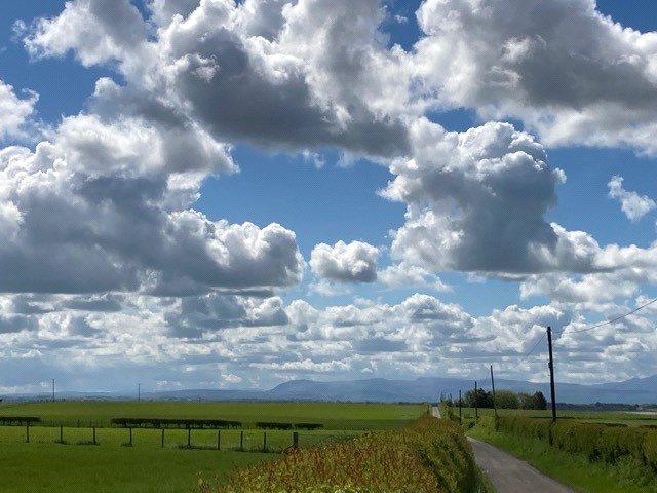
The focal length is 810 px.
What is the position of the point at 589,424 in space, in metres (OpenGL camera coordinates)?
(14.41, -9.82, -44.78)

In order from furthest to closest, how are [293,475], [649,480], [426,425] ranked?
[649,480]
[426,425]
[293,475]

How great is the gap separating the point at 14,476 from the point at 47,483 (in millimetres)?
3904

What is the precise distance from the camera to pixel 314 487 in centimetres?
916

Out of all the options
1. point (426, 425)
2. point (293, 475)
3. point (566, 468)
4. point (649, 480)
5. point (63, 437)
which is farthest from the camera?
point (63, 437)

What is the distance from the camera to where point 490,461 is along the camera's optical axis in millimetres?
50469

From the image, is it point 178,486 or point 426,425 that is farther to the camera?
point 178,486

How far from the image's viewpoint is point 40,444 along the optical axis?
60281 mm

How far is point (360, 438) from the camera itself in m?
19.5

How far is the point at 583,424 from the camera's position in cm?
4584

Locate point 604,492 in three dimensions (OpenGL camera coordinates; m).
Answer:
(11.63, -10.37, -34.25)

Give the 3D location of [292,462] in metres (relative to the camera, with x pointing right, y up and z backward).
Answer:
(-0.55, -3.27, -12.29)

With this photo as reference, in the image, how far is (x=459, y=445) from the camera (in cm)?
2525

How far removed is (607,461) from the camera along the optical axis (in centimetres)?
3825

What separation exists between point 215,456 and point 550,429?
22083 millimetres

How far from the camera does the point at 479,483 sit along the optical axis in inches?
1142

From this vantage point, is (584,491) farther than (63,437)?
No

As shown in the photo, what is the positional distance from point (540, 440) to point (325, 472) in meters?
49.8

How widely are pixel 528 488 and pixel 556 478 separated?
716 cm

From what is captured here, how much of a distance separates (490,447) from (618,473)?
35208mm

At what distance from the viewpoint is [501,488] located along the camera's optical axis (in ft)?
113

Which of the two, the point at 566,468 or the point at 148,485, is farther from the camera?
the point at 566,468

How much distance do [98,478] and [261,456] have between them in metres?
15.4
